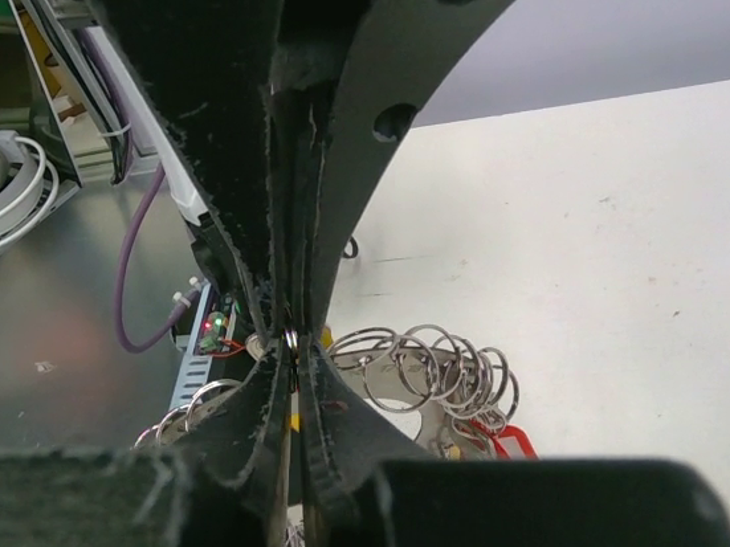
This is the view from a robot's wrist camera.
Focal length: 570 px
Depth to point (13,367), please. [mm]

528mm

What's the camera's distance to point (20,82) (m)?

0.702m

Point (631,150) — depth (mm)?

585mm

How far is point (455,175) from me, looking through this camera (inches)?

23.8in

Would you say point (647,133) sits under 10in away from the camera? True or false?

false

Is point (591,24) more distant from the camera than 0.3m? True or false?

true

